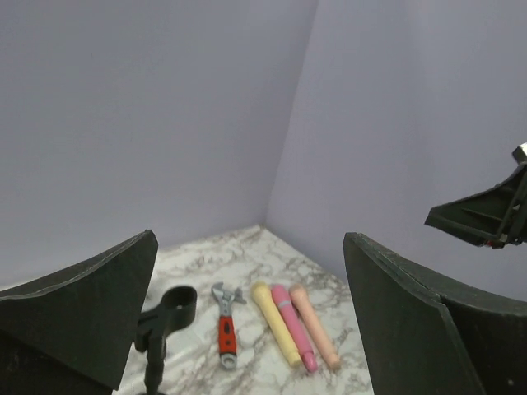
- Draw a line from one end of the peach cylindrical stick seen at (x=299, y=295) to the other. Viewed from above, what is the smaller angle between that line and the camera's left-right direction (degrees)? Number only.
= 69
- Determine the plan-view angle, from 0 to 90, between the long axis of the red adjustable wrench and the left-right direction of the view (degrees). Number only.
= 77
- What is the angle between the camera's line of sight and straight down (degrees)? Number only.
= 69
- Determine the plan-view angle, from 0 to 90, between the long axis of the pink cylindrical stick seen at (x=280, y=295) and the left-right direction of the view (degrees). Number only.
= 70
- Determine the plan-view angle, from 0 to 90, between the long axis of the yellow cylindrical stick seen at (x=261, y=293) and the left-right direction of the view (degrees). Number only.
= 64
